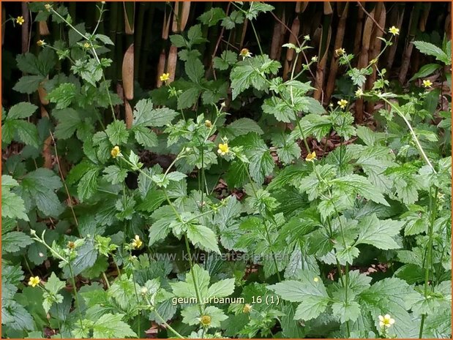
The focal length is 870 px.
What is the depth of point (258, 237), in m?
1.695
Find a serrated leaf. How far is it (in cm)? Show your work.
Pixel: (379, 232)
Endpoints: (358, 229), (397, 234)
Size in pixels = √((397 − 358)² + (234 − 229)²) = 39 px
Physical size ≈ 6.9 cm
Distance from the camera = focal length × physical size ÷ size in pixels = 870 × 6.9 ÷ 39 = 153.9 cm
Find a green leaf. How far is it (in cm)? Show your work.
Pixel: (304, 295)
Endpoints: (279, 282), (326, 306)
Size in pixels = √((326 − 279)² + (306 − 282)²) = 53 px
Physical size ≈ 9.4 cm
Distance from the camera = focal length × physical size ÷ size in pixels = 870 × 9.4 ÷ 53 = 154.3 cm
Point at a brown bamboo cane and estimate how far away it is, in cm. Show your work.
Pixel: (364, 60)
Endpoints: (357, 123), (375, 7)
Size in pixels = √((375 − 357)² + (123 − 7)²) = 117 px
Physical size ≈ 33.1 cm
Distance from the camera = focal length × physical size ÷ size in pixels = 870 × 33.1 ÷ 117 = 246.1 cm
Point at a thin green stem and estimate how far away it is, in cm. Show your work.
Pixel: (411, 132)
Endpoints: (381, 96), (436, 172)
Size in pixels = √((436 − 381)² + (172 − 96)²) = 94 px
Physical size ≈ 15.9 cm
Distance from the camera = focal length × physical size ÷ size in pixels = 870 × 15.9 ÷ 94 = 147.2 cm
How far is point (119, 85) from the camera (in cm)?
223.9
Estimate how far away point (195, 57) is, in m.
2.108
